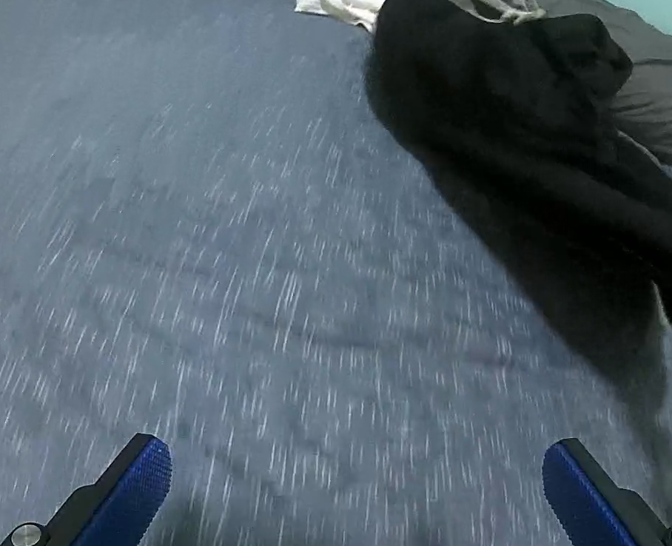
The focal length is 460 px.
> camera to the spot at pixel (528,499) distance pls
around 22.3 centimeters
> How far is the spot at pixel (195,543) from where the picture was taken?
around 16.1 centimeters
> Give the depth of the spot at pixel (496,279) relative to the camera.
around 33.5 centimeters
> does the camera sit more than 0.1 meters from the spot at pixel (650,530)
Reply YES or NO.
NO
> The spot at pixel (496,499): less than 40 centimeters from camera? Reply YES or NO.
YES
